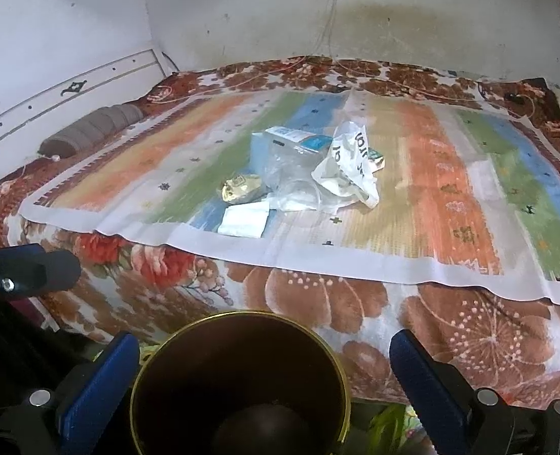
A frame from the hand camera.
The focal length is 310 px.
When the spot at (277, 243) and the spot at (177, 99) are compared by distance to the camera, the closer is the spot at (277, 243).
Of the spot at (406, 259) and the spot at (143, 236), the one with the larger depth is the spot at (143, 236).
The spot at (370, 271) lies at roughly 346 millimetres from the camera.
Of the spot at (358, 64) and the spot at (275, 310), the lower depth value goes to the spot at (275, 310).
